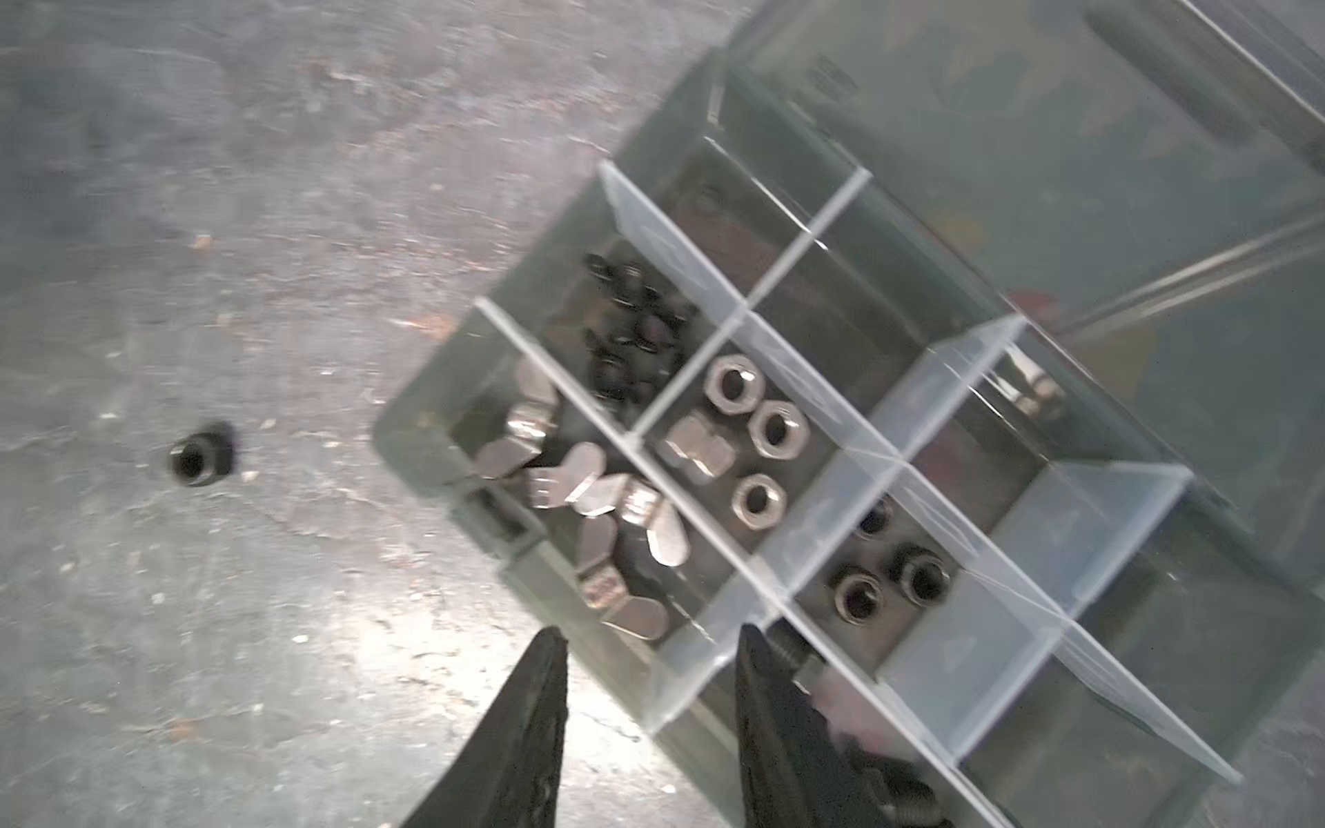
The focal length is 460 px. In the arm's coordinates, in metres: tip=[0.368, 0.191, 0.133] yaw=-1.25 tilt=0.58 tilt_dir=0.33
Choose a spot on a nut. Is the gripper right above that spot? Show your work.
Nut: pixel (733, 386)
Spot straight below the gripper: (657, 556)
Offset right in the image ≈ 0.036 m
Offset up in the image ≈ 0.070 m
Image right, in the arm's axes = (cos(yaw), sin(yaw)) = (cos(-1.25), sin(-1.25)) = (0.315, -0.949)
Image up, in the arm's axes = (-sin(yaw), cos(yaw)) = (0.949, 0.315)
Move = offset right × image right + offset up × image up = 0.036 × (0.315, -0.949) + 0.070 × (0.949, 0.315) = (0.078, -0.012) m
Target = tip + move = (0.368, 0.191) + (0.078, -0.012) = (0.446, 0.179) m
Length of the move = √(0.078² + (-0.012)²) = 0.079 m
Lined up (within 0.02 m)? 0.079 ≥ 0.02, so no
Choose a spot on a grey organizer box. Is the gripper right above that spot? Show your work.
Grey organizer box: pixel (968, 648)
Spot straight below the gripper: (657, 556)
Offset right in the image ≈ 0.120 m
Offset up in the image ≈ -0.028 m
Image right, in the arm's axes = (cos(yaw), sin(yaw)) = (cos(-1.25), sin(-1.25)) = (0.315, -0.949)
Image up, in the arm's axes = (-sin(yaw), cos(yaw)) = (0.949, 0.315)
Move = offset right × image right + offset up × image up = 0.120 × (0.315, -0.949) + (-0.028) × (0.949, 0.315) = (0.011, -0.123) m
Target = tip + move = (0.368, 0.191) + (0.011, -0.123) = (0.379, 0.068) m
Length of the move = √(0.011² + (-0.123)²) = 0.123 m
Lined up (within 0.02 m)? 0.123 ≥ 0.02, so no
